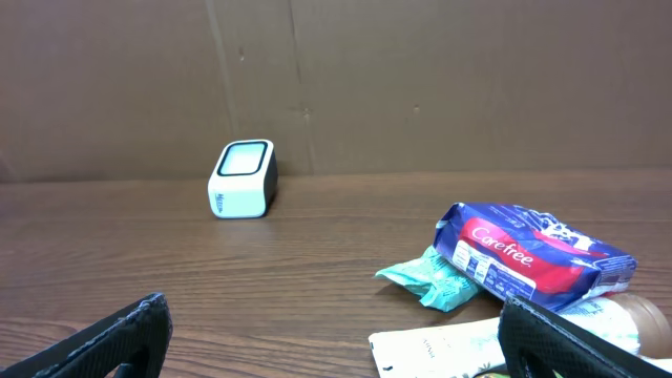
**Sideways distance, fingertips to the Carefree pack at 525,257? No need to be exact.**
right by 0.15 metres

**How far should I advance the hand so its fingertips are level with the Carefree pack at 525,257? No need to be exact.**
about 0.15 metres

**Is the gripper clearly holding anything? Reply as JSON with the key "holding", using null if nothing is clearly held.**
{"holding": null}

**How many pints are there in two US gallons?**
16 pints

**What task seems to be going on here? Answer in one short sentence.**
The gripper may be about to pick up or sort items on the table, but the exact task isn't clear.

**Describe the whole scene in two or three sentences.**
A dark brown wooden-looking surface stands in front of a plain brown backdrop. On the left is a small white block-shaped object with a dark-edged panel on top, and on the right is a cluster of items including a purple and red packet, a teal wrapper and something white. Two black gripper fingers reach in from the bottom of the picture.

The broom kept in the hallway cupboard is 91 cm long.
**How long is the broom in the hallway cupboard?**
91 cm

